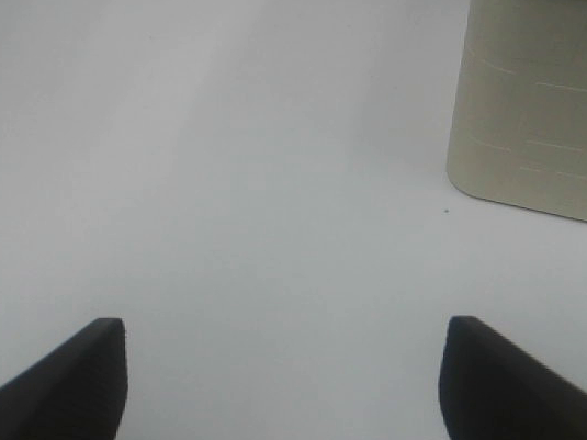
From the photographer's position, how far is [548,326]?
0.38 meters

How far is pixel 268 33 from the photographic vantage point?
616 millimetres

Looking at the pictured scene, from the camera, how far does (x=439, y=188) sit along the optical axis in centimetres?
46.3

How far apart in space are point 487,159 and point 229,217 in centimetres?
20.5

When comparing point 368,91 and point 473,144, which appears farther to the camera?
point 368,91

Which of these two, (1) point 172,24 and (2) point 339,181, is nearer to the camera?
(2) point 339,181

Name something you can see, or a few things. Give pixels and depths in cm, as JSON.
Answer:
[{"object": "beige bin", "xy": [546, 102], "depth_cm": 35.8}]

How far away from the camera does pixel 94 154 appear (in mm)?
502

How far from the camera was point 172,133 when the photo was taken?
1.696 feet

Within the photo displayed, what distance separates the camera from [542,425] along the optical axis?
8.2 centimetres

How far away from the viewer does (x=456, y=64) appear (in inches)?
22.34

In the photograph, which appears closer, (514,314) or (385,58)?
(514,314)

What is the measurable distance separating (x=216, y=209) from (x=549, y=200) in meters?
0.26

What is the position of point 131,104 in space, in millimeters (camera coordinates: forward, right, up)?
(546, -162, 115)

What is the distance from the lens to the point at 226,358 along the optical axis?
0.37m

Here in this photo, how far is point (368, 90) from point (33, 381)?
499 mm

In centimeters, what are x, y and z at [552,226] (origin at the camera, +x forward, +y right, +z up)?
(43.3, 20.1, -0.5)

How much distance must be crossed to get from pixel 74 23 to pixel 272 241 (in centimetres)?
40.3
